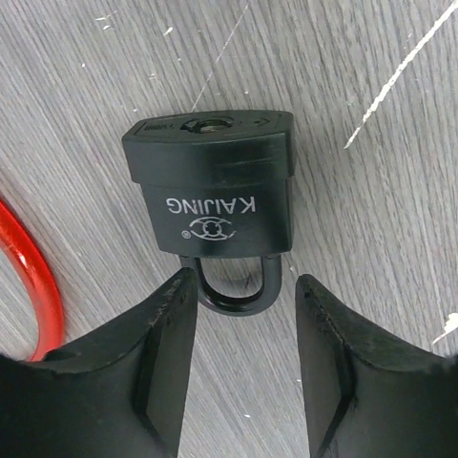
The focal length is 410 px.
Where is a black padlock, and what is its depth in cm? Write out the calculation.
Location: (212, 186)
Endpoints: (149, 213), (291, 213)
Size in pixels = 291 - 149 = 142 px
Actual size ≈ 5.1 cm
Distance = focal length × actual size / size in pixels = 410 × 5.1 / 142 = 14.7 cm
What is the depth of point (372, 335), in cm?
8.7
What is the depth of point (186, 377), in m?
0.12
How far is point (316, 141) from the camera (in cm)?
15.1
